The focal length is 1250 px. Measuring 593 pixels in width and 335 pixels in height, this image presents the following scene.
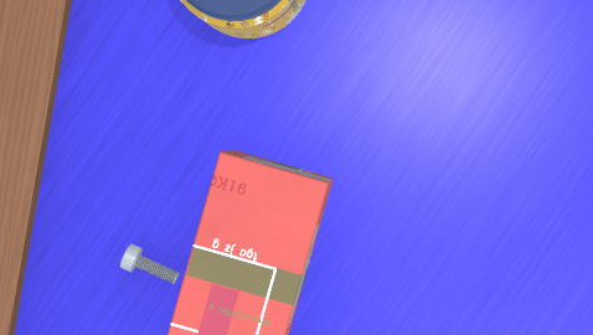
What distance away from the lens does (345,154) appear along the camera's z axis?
740mm

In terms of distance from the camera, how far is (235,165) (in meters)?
0.666

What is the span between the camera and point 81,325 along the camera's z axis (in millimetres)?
752

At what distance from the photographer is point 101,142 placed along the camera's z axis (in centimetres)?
74.9

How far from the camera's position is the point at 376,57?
0.738 metres

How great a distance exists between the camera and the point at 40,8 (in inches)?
28.99

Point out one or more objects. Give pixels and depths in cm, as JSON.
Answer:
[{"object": "box", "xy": [243, 278], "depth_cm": 66.7}, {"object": "bolt", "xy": [147, 264], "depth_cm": 73.9}]

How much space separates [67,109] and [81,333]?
5.21 inches

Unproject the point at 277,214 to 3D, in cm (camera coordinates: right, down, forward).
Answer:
(-1.0, 2.5, 66.5)

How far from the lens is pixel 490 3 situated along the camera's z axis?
733 mm

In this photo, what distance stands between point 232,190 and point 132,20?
142 mm

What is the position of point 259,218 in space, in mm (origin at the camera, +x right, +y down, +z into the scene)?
(-19, 27, 666)

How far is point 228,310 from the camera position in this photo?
668 mm
